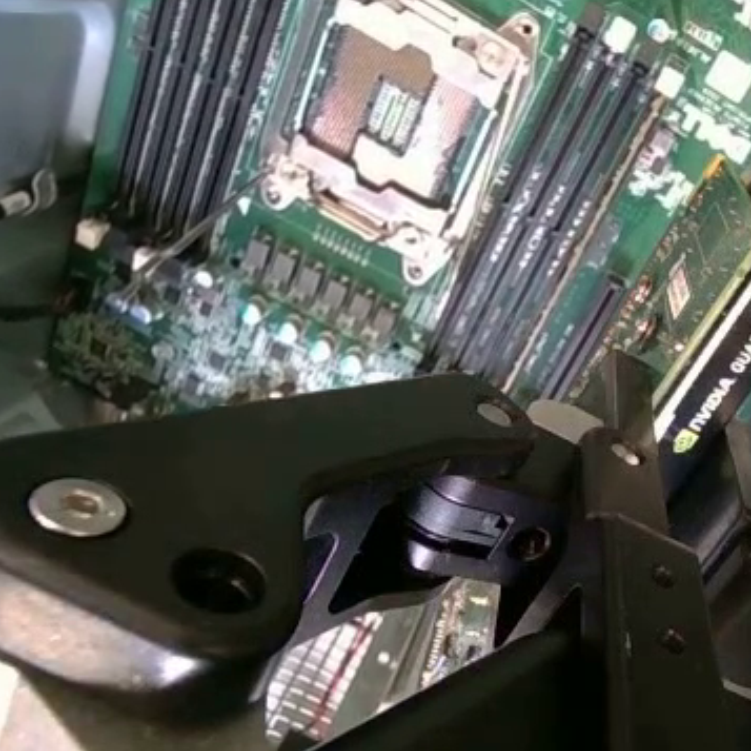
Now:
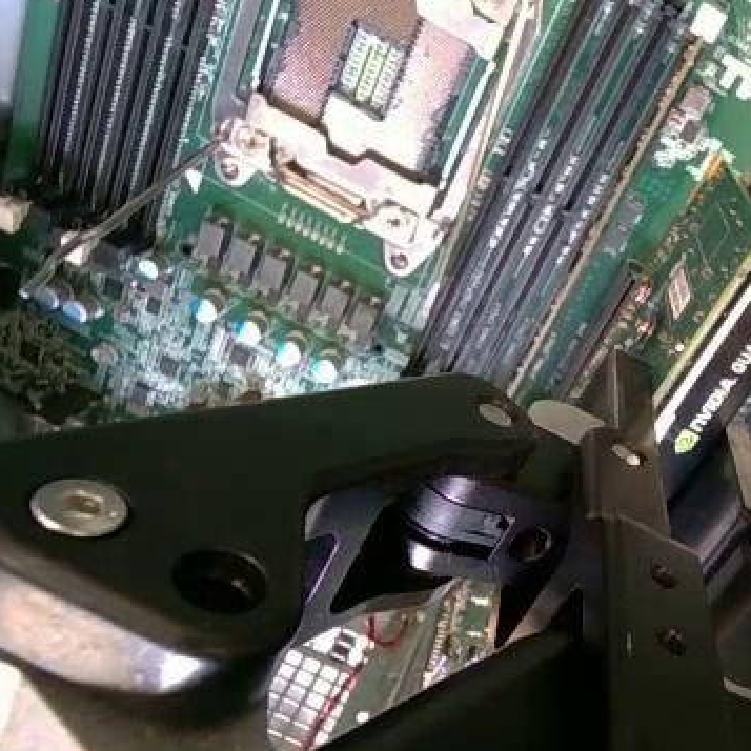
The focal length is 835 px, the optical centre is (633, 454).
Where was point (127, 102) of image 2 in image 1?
[191, 141]
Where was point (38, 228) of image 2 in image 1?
[113, 244]
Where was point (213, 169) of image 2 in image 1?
[260, 196]
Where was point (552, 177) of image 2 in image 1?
[543, 203]
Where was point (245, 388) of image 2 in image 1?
[281, 379]
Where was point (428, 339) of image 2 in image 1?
[438, 338]
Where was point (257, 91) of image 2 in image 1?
[299, 132]
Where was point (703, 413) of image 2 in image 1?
moved
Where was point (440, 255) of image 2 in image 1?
[450, 268]
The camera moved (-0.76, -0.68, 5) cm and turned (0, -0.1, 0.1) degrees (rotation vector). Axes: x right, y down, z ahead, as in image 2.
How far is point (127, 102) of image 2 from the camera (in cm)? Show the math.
Match in image 1: (191, 141)
Lens distortion: small
Corrected for the turn = (191, 141) rotated by (0, 0.1, -0.1) degrees = (192, 142)
Parallax in x = 192 - 127 = 65 px
Pixels from centre = 192 - 633 = -441 px
Depth = (focal length * move right - pixels from centre * move ahead) / parallax = (835 * (-0.76) - (-441) * 5) / 65 = (-634.6 - (-2205)) / 65 = 1570.4 / 65 = 24.2 cm
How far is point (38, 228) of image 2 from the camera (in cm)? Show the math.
Match in image 1: (113, 244)
Lens distortion: small
Corrected for the turn = (113, 244) rotated by (0, 0.1, -0.1) degrees = (115, 245)
Parallax in x = 115 - 38 = 77 px
Pixels from centre = 115 - 633 = -518 px
Depth = (focal length * move right - pixels from centre * move ahead) / parallax = (835 * (-0.76) - (-518) * 5) / 77 = (-634.6 - (-2590)) / 77 = 1955.4 / 77 = 25.4 cm
